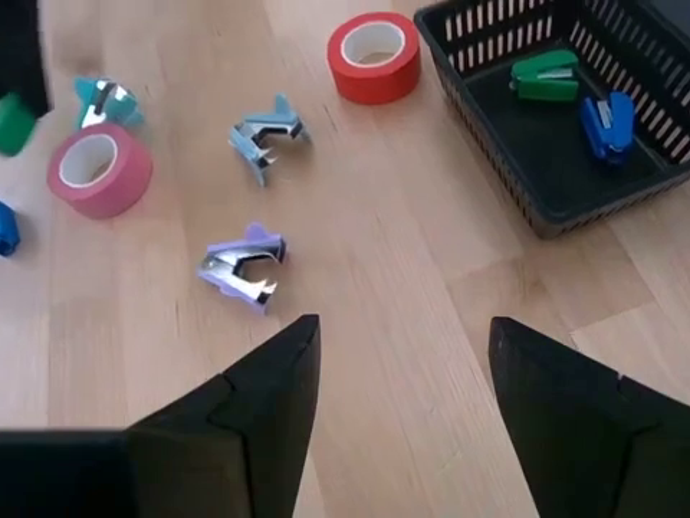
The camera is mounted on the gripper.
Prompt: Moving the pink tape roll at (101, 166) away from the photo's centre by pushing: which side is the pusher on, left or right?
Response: Right

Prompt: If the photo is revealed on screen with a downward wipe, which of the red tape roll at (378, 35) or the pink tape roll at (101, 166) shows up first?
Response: The red tape roll

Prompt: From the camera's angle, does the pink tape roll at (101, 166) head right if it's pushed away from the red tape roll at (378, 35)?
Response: No

